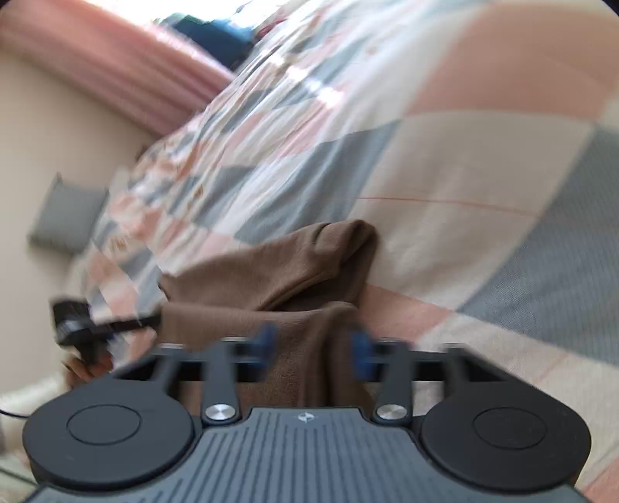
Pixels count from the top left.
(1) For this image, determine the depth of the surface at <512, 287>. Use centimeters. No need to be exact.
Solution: 13 centimeters
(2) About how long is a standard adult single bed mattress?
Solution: A standard single mattress is about 190 centimetres long.
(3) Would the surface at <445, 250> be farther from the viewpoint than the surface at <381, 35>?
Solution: no
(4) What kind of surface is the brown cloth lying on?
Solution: It is lying on a bed with a checked cover in pink, grey-blue and cream.
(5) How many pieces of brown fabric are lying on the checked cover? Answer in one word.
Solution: One
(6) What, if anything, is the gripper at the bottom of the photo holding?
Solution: The gripper does not appear to be holding anything, as its jaws are open in front of the brown cloth.
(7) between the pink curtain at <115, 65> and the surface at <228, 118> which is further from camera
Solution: the pink curtain at <115, 65>
